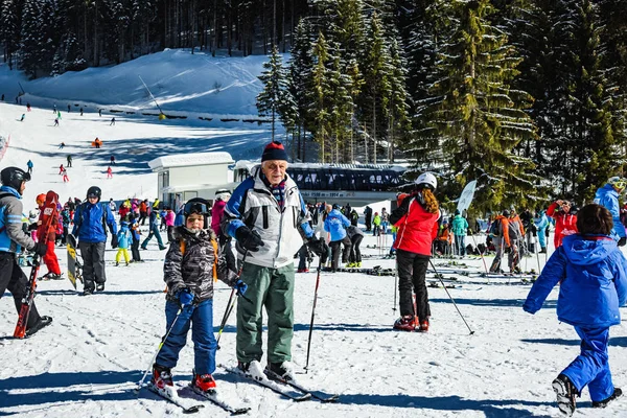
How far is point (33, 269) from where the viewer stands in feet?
21.7

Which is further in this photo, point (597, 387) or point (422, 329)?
point (422, 329)

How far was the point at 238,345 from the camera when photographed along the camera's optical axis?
455cm

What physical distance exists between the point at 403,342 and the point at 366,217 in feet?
86.2

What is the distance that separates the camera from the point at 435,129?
2658cm

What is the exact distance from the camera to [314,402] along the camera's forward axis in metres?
4.11

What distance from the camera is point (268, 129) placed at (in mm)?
65438

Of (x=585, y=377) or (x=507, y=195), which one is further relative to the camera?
(x=507, y=195)

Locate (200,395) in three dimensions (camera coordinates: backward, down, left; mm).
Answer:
(-4203, 1371, 833)

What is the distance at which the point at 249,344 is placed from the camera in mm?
4496

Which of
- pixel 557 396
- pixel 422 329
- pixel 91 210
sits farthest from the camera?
pixel 91 210

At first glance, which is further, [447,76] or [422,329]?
[447,76]

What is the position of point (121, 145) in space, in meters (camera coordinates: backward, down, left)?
(-56.97, -6.30, 19.10)

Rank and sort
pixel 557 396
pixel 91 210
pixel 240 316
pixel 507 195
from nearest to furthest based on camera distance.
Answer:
pixel 557 396 < pixel 240 316 < pixel 91 210 < pixel 507 195

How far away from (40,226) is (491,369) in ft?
23.6

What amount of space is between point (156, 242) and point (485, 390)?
64.6ft

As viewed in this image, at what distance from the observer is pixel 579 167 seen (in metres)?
31.0

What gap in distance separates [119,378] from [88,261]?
18.8ft

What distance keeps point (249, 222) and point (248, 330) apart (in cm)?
85

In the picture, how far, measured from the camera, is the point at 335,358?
534cm

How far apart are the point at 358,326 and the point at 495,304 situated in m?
3.17

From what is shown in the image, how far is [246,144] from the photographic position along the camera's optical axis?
57.5 m

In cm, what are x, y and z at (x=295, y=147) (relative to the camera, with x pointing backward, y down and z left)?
(-5600, -599, 179)
